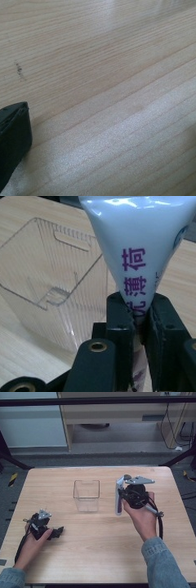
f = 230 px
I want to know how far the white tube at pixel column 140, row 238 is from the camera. 7.5 cm
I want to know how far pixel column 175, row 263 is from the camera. 38.3 cm
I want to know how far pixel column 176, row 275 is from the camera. 36.5 cm
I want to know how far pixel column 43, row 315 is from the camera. 24.0 cm
